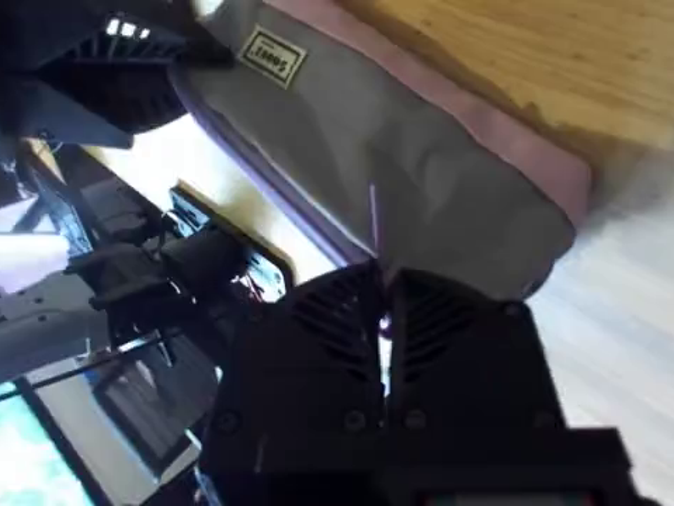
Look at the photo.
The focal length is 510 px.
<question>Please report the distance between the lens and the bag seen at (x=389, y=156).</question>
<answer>22.2 centimetres.</answer>
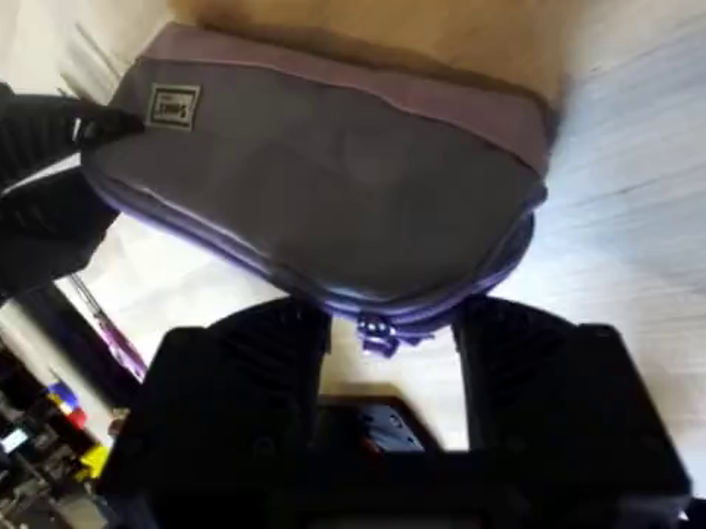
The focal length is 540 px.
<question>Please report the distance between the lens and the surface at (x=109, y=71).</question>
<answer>40.5 centimetres.</answer>
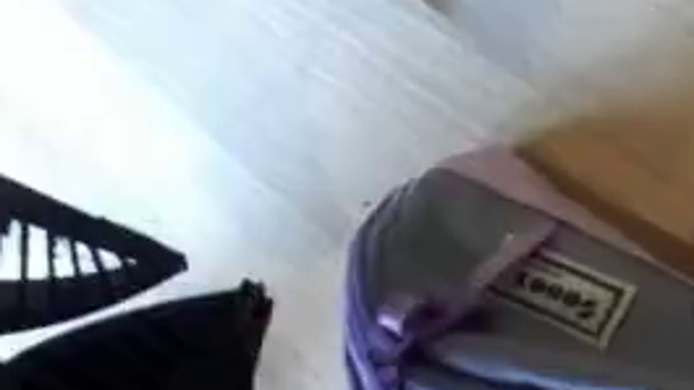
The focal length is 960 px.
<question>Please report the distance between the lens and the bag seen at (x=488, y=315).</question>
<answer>24.2 centimetres.</answer>
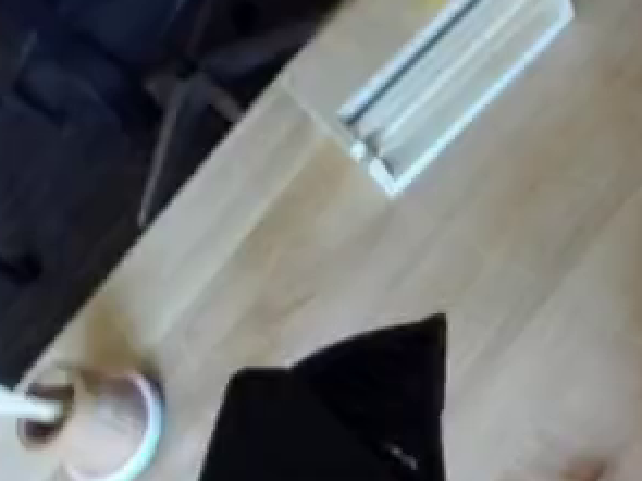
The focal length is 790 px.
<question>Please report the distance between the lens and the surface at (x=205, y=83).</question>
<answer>181.7 centimetres.</answer>
